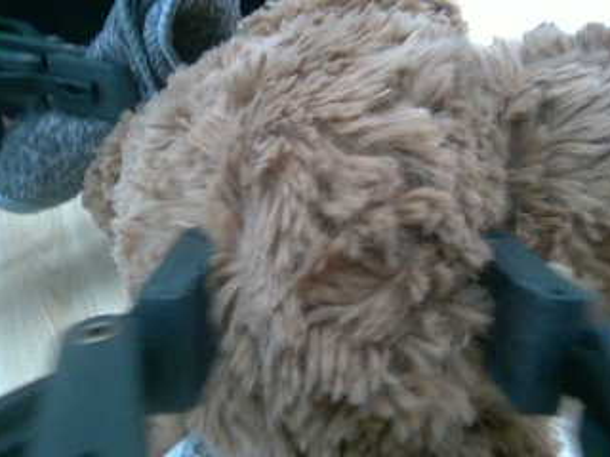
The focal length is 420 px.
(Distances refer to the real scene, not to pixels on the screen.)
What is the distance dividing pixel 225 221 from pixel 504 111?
0.063m

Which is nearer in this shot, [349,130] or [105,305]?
[349,130]

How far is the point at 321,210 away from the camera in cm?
7.4

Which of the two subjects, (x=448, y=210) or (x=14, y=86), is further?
(x=14, y=86)

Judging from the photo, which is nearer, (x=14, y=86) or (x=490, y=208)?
(x=490, y=208)

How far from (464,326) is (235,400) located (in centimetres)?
4.6

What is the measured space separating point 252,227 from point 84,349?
0.034 meters

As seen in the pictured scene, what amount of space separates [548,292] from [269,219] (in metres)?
0.049

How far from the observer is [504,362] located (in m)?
0.074

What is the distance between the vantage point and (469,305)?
0.078m

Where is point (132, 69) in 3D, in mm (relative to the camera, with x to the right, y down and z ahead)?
(-78, -72, 186)

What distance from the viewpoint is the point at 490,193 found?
0.084 m

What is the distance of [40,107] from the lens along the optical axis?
0.646 ft

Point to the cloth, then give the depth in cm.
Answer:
[44,160], 20.5 cm

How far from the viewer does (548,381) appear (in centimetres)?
7.0

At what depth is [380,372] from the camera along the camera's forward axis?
0.240 feet

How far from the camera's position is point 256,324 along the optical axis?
75mm

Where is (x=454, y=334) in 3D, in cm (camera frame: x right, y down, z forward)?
(2.8, 2.0, 7.8)
